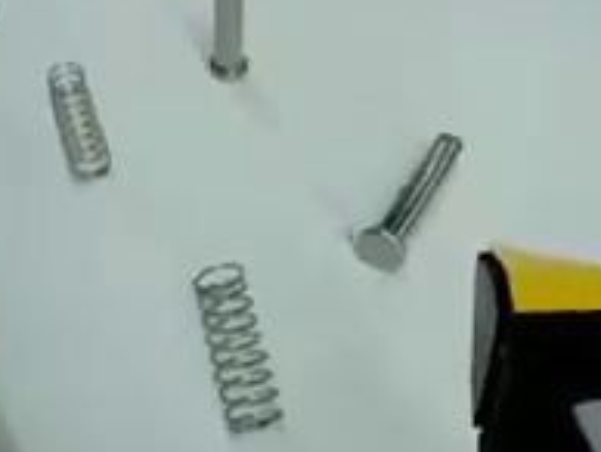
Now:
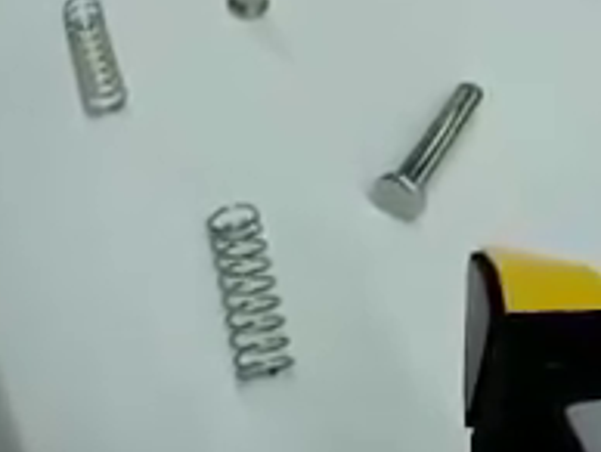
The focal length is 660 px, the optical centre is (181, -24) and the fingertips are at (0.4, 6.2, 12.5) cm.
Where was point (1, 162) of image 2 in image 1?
out of view
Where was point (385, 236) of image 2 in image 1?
[369, 287]
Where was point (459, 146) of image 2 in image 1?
[440, 197]
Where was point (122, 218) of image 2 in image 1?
[111, 278]
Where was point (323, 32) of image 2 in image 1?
[305, 88]
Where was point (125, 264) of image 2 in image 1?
[115, 322]
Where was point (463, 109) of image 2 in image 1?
[442, 161]
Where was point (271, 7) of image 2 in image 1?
[250, 69]
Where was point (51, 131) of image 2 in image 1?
[39, 195]
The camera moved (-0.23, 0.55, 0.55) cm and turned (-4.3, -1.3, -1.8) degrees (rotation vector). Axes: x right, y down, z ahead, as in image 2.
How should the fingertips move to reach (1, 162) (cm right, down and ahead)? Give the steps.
Same point in image 1: out of view, so can't triangulate
Estimated depth ~ 20.8 cm
Right of the camera ~ -6.0 cm
Down from the camera ~ 6.2 cm
From the fingertips = (right, down, depth) - fingertips = (-6.0, 6.2, 20.8) - (0.4, 6.2, 12.5) = (-6.4, 0.0, 8.3) cm
Between the fingers? no
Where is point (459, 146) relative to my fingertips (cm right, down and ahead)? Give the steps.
Same point in image 1: (440, 197)
Lens distortion: noticeable, but triangulation still works here
Without the rotation = (440, 197) rotated by (4.3, 1.3, 1.8) degrees = (445, 153)
Shift in x = 445 - 459 = -14 px
Pixels from centre = 445 - 181 = 264 px
Depth = (focal length * move right - pixels from centre * move ahead) / shift = (660 * (-0.23) - 264 * 0.55) / (-14) = (-151.8 - 145.2) / (-14) = -297 / (-14) = 21.2 cm
Right of the camera ~ 9.8 cm
Down from the camera ~ 6.0 cm
From the fingertips = (right, down, depth) - fingertips = (9.8, 6.0, 21.2) - (0.4, 6.2, 12.5) = (9.4, -0.2, 8.7) cm
Between the fingers? no
